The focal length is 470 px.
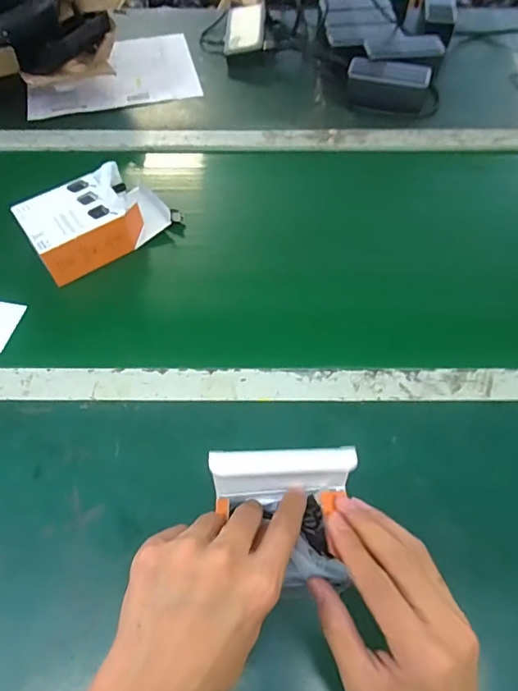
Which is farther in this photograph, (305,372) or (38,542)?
(305,372)

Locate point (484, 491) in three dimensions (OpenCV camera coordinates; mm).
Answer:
(223, 145, 469)

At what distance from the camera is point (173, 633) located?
0.25 meters

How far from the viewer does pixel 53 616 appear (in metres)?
0.41

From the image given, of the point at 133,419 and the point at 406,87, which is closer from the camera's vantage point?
the point at 133,419

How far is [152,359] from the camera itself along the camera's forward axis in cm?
60.8

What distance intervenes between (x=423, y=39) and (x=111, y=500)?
34.19 inches

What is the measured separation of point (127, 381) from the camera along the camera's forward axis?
52.3cm

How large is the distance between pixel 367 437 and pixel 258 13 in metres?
0.77

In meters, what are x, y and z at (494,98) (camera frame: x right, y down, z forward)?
(0.419, -0.440, 0.844)

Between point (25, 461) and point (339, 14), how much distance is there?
2.884 feet

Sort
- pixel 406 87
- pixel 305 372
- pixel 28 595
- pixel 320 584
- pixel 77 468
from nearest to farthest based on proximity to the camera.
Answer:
pixel 320 584, pixel 28 595, pixel 77 468, pixel 305 372, pixel 406 87

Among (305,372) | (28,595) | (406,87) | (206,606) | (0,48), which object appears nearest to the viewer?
(206,606)

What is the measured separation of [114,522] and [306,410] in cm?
22.0

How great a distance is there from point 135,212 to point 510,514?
55.0cm

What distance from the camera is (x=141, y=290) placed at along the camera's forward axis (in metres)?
0.62

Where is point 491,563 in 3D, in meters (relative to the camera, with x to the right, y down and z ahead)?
(0.216, 0.202, 0.440)

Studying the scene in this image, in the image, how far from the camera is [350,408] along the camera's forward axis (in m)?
0.51

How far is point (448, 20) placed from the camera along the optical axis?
2.863 ft

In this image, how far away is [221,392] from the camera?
519 mm

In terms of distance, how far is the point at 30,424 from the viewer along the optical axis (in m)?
0.50

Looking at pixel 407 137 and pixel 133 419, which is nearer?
pixel 133 419

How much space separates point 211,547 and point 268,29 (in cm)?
88.0
